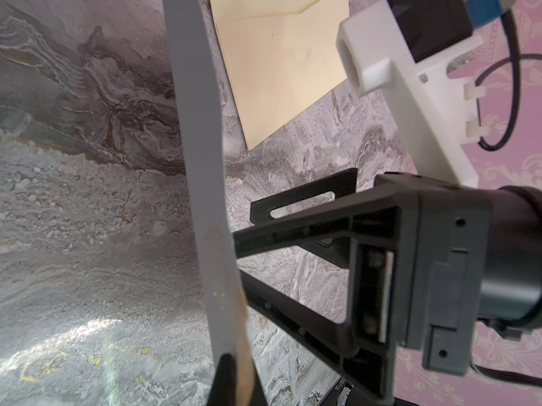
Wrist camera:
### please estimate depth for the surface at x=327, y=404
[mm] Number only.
466

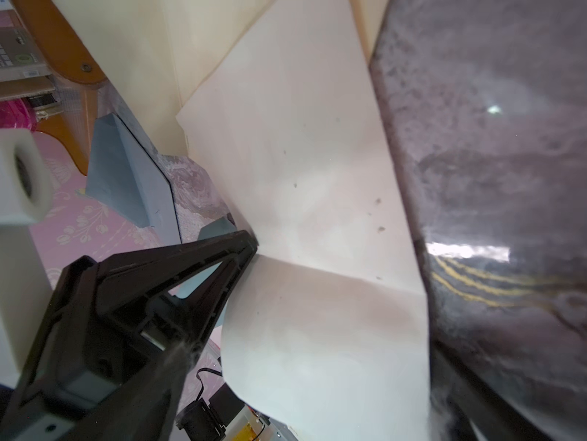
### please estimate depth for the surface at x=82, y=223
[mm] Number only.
649

